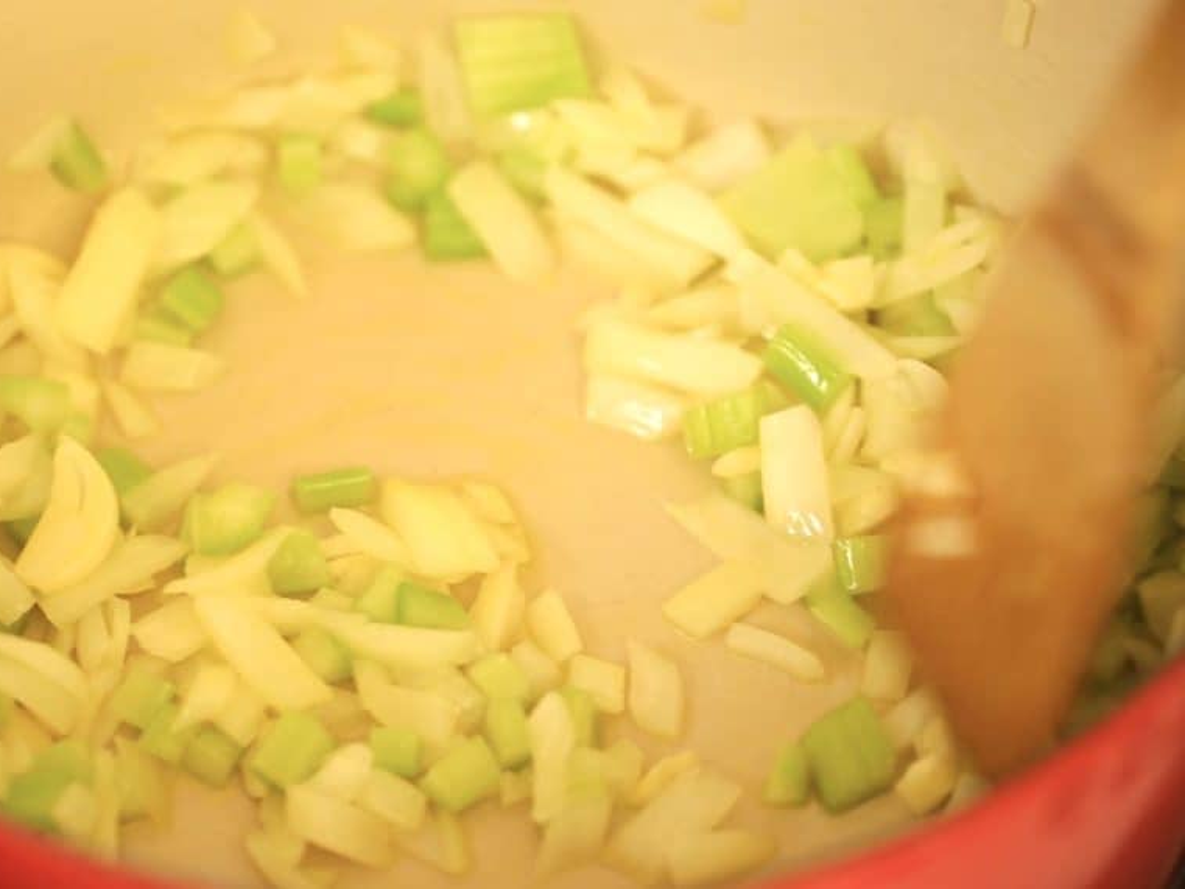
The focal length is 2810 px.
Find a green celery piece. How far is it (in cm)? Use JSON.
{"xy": [799, 204], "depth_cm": 39.9}
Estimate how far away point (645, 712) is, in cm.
35.8
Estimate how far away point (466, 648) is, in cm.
35.8
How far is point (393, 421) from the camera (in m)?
0.389
